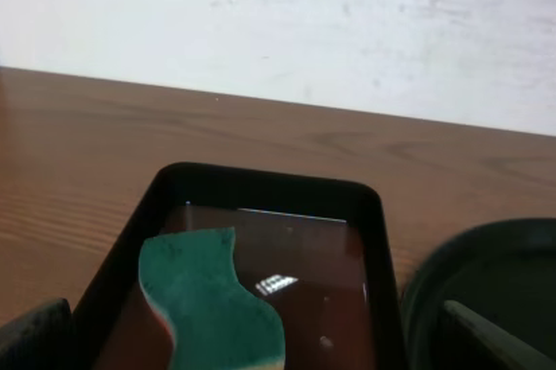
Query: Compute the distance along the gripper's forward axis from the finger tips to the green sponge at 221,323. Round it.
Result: 12 centimetres
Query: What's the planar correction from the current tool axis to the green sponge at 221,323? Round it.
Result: 2 centimetres to the left, 12 centimetres down
